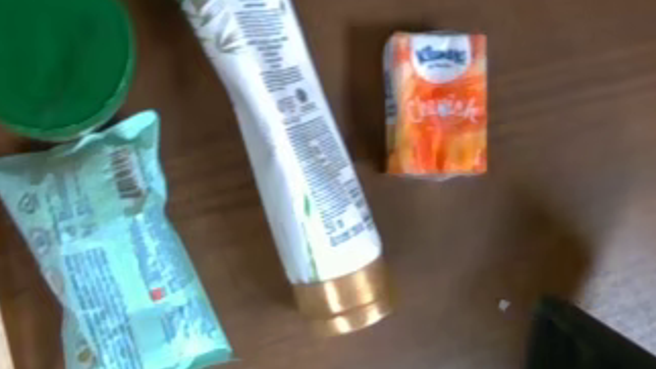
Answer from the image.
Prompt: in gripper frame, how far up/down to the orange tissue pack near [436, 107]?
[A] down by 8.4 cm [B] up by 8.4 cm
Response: [A]

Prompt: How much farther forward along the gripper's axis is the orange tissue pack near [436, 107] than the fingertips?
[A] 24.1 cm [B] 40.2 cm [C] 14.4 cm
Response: [A]

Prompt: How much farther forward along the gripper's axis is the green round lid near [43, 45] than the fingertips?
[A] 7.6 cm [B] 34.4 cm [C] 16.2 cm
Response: [C]

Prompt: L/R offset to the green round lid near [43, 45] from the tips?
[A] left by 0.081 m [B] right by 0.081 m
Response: [A]

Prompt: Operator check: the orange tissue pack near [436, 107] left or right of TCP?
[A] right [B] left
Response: [A]

